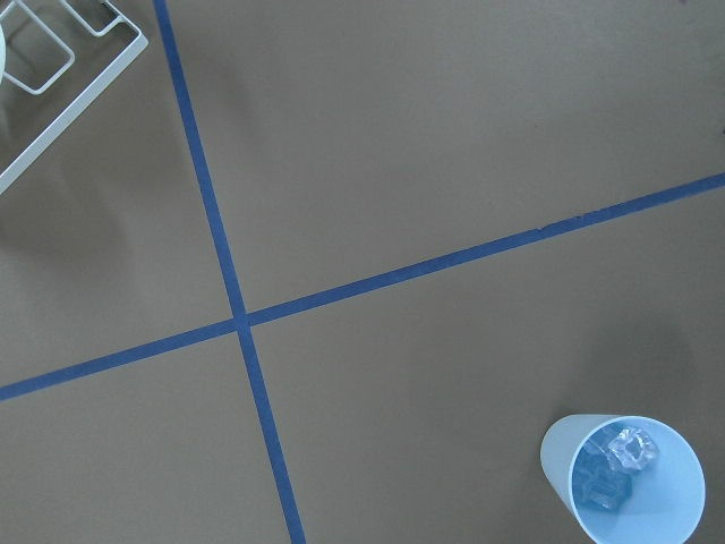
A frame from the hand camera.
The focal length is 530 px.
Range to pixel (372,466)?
0.377 metres.

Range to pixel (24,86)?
0.398 metres.

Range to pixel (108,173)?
0.409 metres.

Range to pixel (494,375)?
0.384 metres.

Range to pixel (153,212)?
0.405 metres.

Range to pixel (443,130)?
0.409 metres.

